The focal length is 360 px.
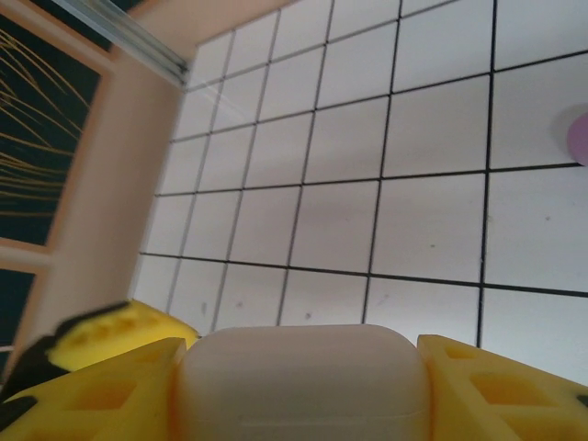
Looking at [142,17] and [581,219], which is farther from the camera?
[142,17]

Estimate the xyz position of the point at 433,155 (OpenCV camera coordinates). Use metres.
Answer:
(0.135, -0.066, 0.349)

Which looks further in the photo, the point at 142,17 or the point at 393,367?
the point at 142,17

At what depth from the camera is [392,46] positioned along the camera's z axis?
413 mm

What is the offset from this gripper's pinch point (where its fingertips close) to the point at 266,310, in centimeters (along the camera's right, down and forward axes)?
(-3.3, 6.3, 32.0)

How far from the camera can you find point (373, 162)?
1.266ft

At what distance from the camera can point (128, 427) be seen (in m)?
0.059

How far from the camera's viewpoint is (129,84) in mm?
668

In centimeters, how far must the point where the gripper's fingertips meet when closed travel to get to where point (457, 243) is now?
26.2

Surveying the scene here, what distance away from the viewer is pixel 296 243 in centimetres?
41.6

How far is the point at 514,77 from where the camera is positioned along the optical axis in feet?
1.064

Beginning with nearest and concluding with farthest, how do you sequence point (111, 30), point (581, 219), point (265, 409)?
point (265, 409) → point (581, 219) → point (111, 30)

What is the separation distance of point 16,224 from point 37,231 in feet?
0.088

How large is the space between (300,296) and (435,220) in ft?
0.520

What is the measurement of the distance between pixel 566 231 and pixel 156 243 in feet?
1.719

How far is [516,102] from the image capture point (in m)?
0.317

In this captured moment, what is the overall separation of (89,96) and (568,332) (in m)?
0.712

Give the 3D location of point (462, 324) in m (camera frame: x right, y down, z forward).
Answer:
(0.137, 0.082, 0.293)

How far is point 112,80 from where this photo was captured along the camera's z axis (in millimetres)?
644

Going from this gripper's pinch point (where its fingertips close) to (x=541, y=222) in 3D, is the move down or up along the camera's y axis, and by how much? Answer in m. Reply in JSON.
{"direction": "up", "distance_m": 0.036}

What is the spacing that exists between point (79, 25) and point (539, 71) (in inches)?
26.47

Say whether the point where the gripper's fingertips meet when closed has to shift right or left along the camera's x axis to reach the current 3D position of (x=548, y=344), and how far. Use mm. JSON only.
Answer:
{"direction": "right", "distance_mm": 181}

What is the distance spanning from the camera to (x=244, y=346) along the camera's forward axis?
7.7cm

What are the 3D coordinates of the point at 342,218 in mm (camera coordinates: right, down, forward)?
(52, -7, 389)

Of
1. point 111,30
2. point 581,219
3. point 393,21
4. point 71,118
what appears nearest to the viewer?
point 581,219

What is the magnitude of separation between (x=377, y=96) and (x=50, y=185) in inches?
19.89

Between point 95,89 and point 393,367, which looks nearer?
point 393,367
